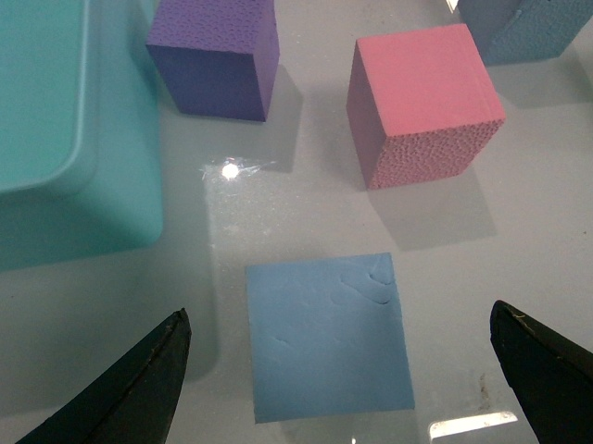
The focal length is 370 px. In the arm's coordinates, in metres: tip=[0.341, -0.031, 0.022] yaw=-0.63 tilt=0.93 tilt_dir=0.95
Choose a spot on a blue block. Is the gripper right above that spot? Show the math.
Blue block: at (328, 344)
Going straight down, the gripper lands at: (318, 328)
Offset right in the picture ≈ 0.003 m
Offset up in the picture ≈ -0.006 m
Picture right, in the arm's axes = (cos(yaw), sin(yaw)) = (cos(-0.63), sin(-0.63)) = (0.808, -0.589)
Picture up, in the arm's axes = (-sin(yaw), cos(yaw)) = (0.589, 0.808)
Move = offset right × picture right + offset up × picture up = 0.003 × (0.808, -0.589) + (-0.006) × (0.589, 0.808) = (-0.001, -0.007) m
New position = tip + move = (0.341, -0.031) + (-0.001, -0.007) = (0.340, -0.038) m
Distance to move = √((-0.001)² + (-0.007)²) = 0.007 m
Lined up (within 0.02 m)? 0.007 < 0.02, so yes
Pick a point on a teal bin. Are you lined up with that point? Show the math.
Teal bin: at (81, 164)
Going straight down, the gripper lands at: (318, 328)
Offset right in the picture ≈ -0.085 m
Offset up in the picture ≈ 0.050 m
Picture right, in the arm's axes = (cos(yaw), sin(yaw)) = (cos(-0.63), sin(-0.63)) = (0.808, -0.589)
Picture up, in the arm's axes = (-sin(yaw), cos(yaw)) = (0.589, 0.808)
Move = offset right × picture right + offset up × picture up = -0.085 × (0.808, -0.589) + 0.050 × (0.589, 0.808) = (-0.039, 0.090) m
New position = tip + move = (0.341, -0.031) + (-0.039, 0.090) = (0.302, 0.059) m
Distance to move = √((-0.039)² + 0.090²) = 0.098 m
Lined up (within 0.02 m)? 0.098 ≥ 0.02, so no
